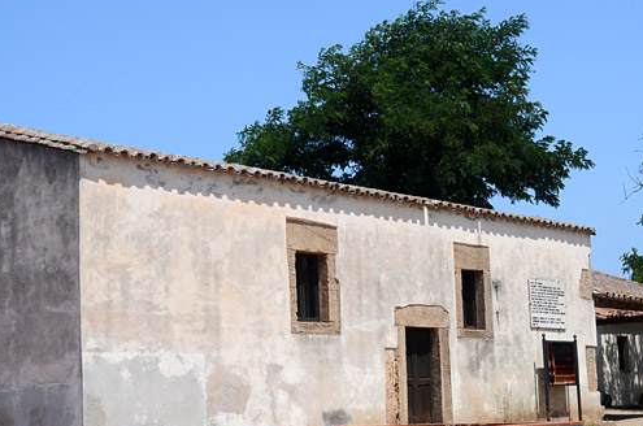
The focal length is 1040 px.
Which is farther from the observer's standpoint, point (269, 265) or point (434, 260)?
point (434, 260)

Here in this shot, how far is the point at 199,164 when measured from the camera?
14153 mm

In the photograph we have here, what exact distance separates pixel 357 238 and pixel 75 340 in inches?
219

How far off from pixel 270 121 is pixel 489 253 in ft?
51.7

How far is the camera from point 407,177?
30.1 m

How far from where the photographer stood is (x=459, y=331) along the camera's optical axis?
18136mm

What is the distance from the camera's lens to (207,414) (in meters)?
13.7

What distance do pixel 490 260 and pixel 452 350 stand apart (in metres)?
2.05

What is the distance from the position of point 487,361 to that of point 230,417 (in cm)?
627

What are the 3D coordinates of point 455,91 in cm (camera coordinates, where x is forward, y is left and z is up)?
(3173, -400, 363)

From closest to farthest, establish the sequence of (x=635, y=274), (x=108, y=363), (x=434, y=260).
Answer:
(x=108, y=363)
(x=434, y=260)
(x=635, y=274)

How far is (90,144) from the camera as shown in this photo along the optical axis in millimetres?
13117

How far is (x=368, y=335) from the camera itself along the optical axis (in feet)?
54.0

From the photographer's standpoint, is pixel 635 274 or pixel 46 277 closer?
pixel 46 277

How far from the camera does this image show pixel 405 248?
688 inches

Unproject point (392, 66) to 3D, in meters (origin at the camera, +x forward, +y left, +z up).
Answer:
(31.75, -2.14, 4.39)

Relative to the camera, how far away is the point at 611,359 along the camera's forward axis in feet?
95.3

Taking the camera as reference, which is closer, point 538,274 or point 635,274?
point 538,274

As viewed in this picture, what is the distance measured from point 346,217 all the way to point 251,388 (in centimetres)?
346

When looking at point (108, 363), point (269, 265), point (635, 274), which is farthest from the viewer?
point (635, 274)

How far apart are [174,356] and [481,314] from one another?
282 inches

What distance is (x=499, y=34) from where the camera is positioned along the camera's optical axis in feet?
110

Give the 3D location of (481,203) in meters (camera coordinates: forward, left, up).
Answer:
(30.76, -4.66, 0.27)
